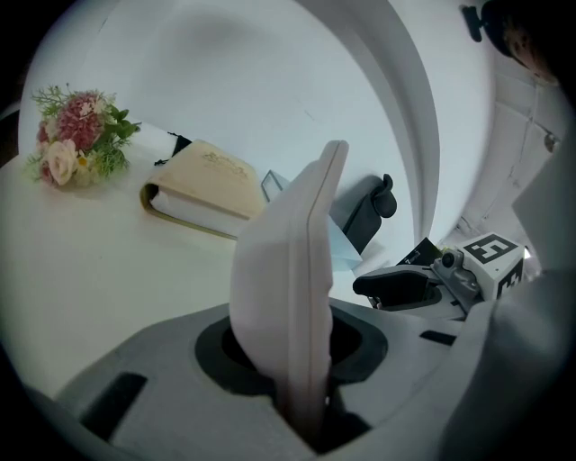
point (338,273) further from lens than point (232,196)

Yes

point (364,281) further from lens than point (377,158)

No

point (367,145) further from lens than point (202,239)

Yes

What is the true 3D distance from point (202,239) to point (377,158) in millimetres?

Just about 787 mm.

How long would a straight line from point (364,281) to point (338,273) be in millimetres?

They're about 191 mm apart.

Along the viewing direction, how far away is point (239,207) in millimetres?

Depth: 172 mm.

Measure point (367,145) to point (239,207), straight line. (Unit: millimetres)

Approximately 646 mm.

